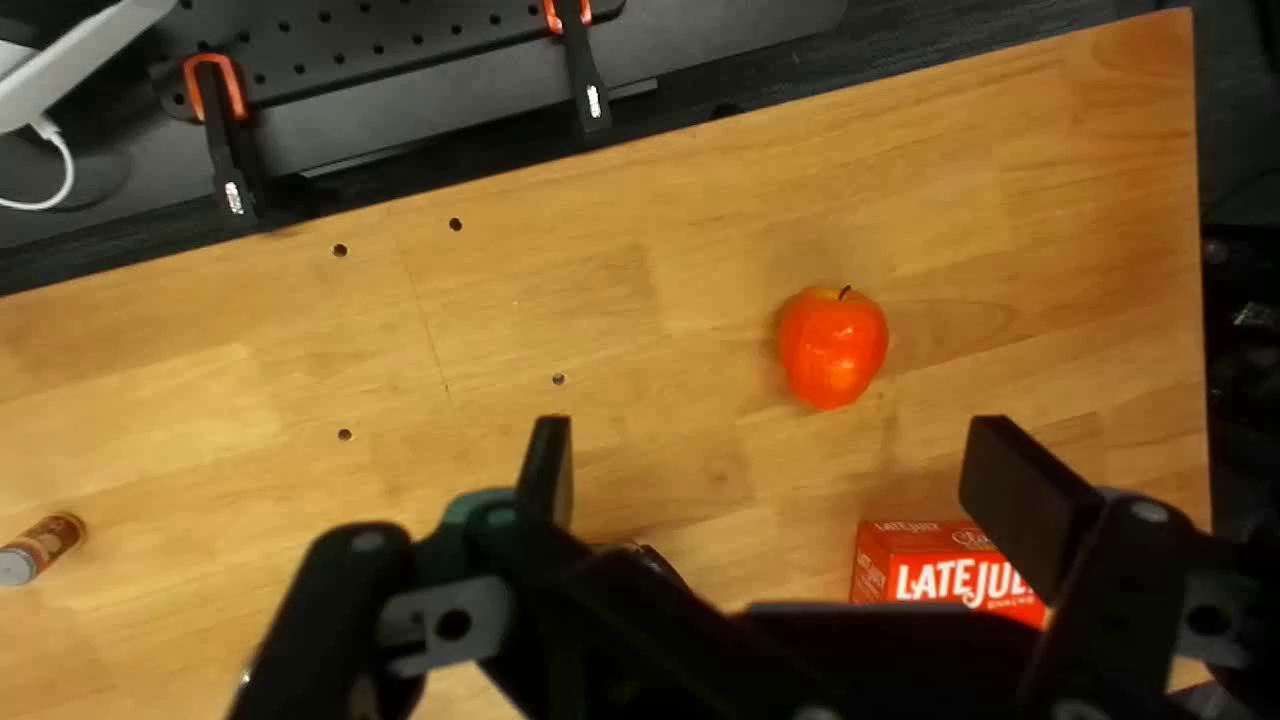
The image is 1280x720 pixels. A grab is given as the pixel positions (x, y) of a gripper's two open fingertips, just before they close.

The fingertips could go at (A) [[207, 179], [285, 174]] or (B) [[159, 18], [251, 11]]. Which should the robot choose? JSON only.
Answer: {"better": "A", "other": "misses"}

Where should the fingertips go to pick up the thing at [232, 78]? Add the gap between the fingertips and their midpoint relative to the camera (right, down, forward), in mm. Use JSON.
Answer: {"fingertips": [[189, 145], [278, 135]], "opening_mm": 55, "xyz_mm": [-261, -143, 470]}

